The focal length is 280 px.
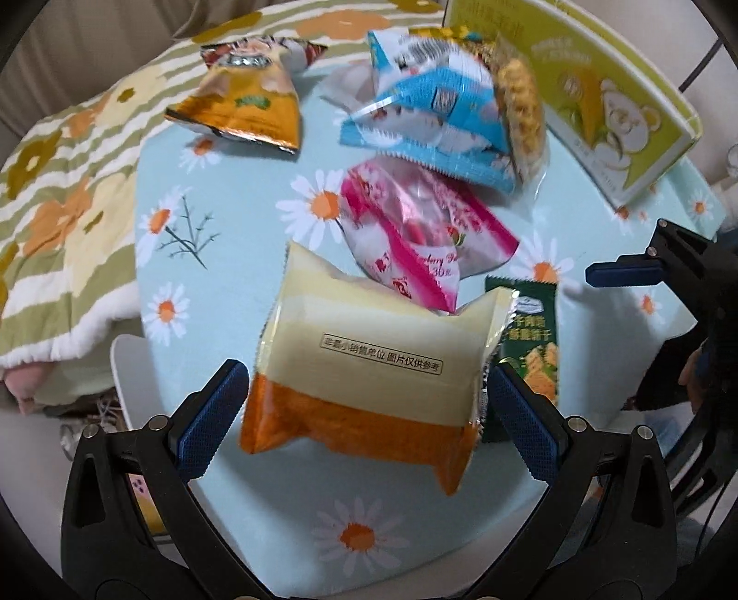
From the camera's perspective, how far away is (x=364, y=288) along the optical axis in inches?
4.41

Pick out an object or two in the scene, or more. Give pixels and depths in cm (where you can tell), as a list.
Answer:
- blue-and-white bag (433, 115): 12.1 cm
- yellow-green storage box (613, 106)
- daisy-print tablecloth (240, 221): 17.0 cm
- pink-and-white snack bag (415, 235): 12.0 cm
- orange chip bag (244, 106): 16.4 cm
- floral striped quilt (60, 184)

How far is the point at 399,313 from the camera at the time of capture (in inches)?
4.02

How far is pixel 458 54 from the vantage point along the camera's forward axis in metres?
0.12

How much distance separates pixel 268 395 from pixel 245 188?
143mm

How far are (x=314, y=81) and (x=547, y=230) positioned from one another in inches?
9.73

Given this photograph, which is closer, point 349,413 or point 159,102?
point 349,413

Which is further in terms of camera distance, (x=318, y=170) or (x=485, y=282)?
(x=318, y=170)

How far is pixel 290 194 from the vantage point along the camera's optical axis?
0.582ft

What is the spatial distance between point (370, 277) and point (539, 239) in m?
0.12

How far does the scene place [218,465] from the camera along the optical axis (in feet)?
0.39

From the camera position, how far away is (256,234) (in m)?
0.17

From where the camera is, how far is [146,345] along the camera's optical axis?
0.446 ft

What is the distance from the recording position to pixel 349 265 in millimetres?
163

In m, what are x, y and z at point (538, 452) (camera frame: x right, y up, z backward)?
(0.050, -0.050, -0.061)

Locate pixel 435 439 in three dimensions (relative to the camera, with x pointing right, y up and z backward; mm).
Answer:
(25, -58, -92)

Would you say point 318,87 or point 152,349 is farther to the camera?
point 318,87

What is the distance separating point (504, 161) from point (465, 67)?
6.2 centimetres
